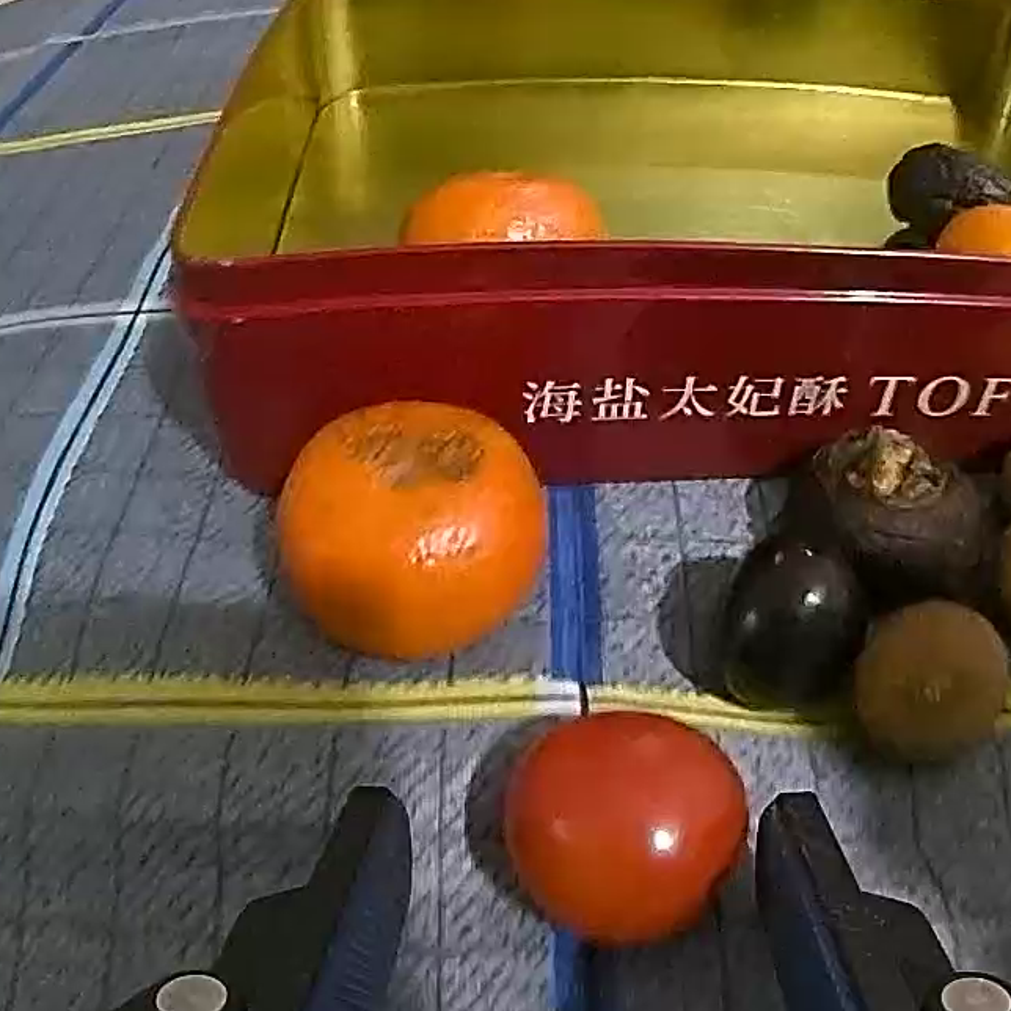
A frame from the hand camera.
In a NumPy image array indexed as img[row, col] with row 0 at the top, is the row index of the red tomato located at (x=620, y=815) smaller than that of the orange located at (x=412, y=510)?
no
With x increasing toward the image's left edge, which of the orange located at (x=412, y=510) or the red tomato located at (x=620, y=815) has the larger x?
the orange
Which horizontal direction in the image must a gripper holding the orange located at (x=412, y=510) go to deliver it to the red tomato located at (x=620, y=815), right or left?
right
